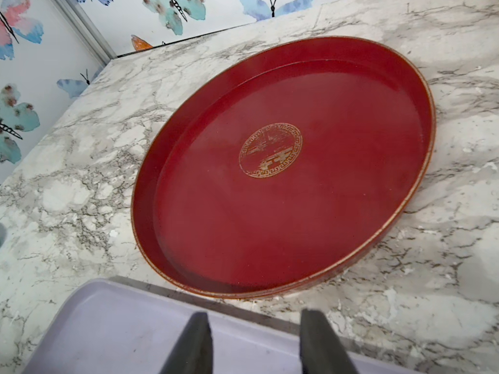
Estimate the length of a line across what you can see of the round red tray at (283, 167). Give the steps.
Real size ≈ 28.2 cm
Edge pixels: (144, 256), (425, 81)
Size in pixels = √((425 - 144)² + (256 - 81)²) = 331 px
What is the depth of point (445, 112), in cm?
28.3
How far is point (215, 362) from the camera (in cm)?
7.5
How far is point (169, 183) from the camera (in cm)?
37.2
